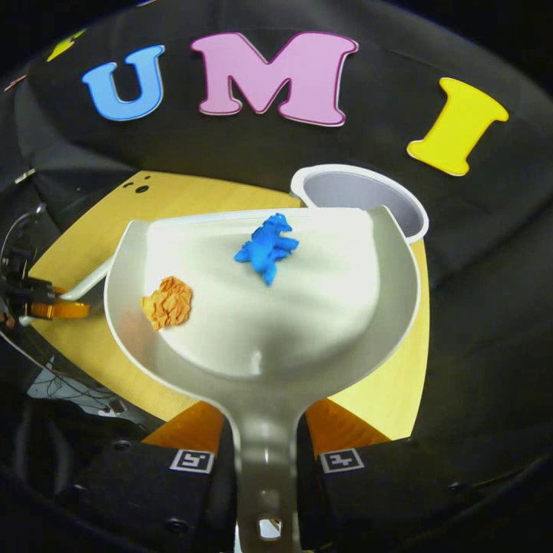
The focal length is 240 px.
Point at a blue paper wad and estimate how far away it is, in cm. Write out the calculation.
Pixel: (266, 246)
Edge pixels: (253, 232), (285, 257)
Size in pixels = sqrt((285 - 253)^2 + (257 - 232)^2) = 41 px
True size: about 3.0 cm
Depth = focal length * true size / size in pixels = 240 * 3.0 / 41 = 17.6 cm
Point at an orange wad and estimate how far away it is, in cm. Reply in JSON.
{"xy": [167, 302], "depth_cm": 15.9}
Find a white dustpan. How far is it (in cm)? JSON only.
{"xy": [302, 307], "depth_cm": 16.2}
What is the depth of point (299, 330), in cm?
15.5
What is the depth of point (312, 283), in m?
0.167
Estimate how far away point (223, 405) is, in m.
0.105
